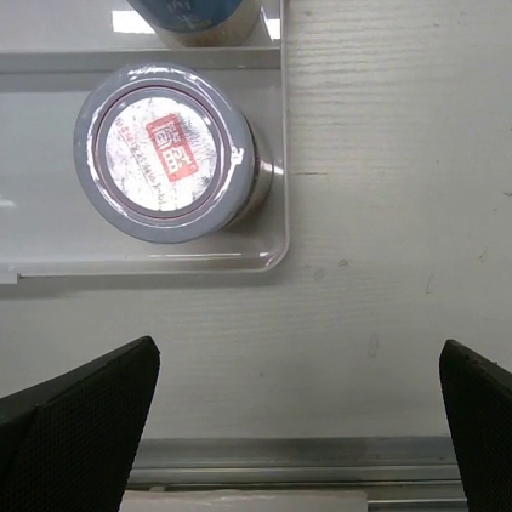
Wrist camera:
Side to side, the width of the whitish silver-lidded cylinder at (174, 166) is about 60 mm.
